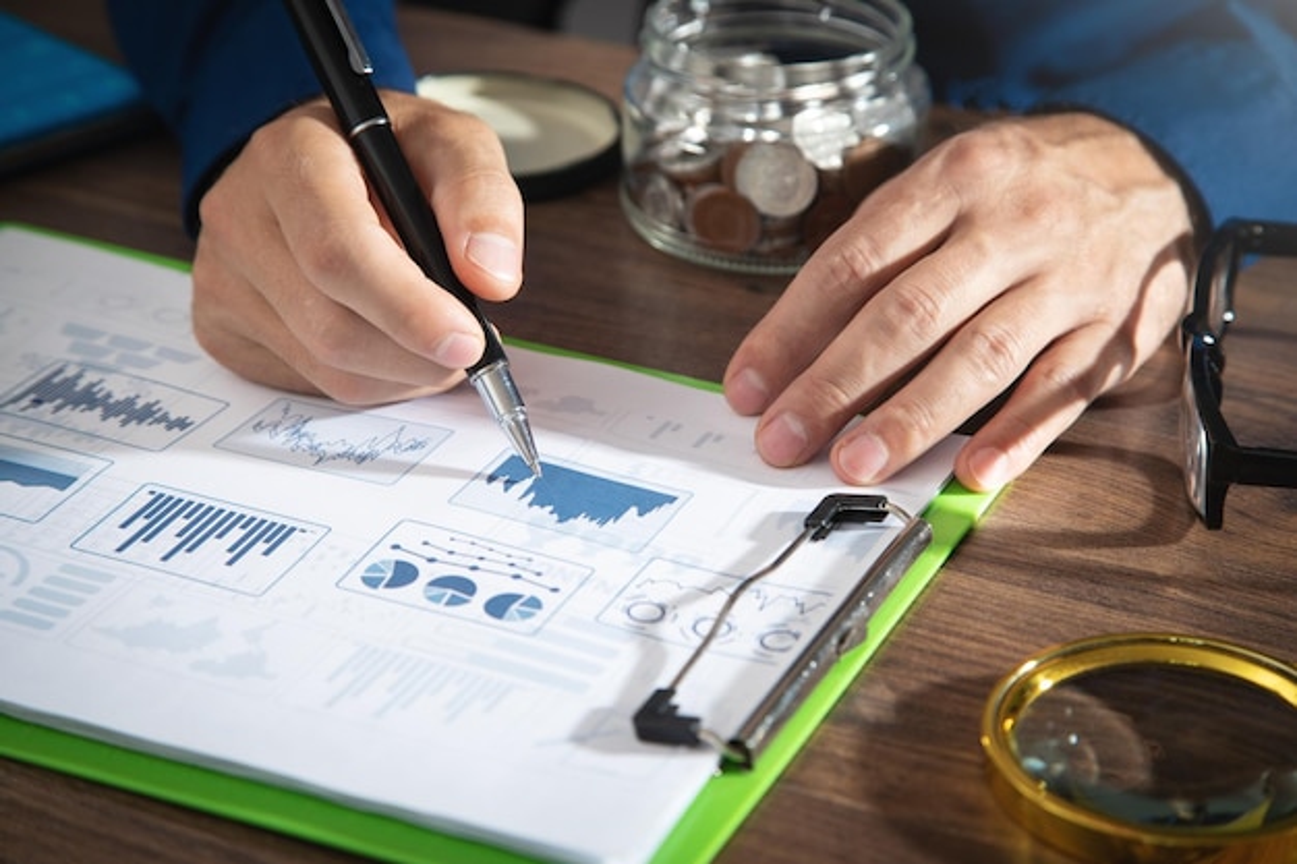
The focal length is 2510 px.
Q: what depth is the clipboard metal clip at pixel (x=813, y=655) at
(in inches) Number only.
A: 29.2
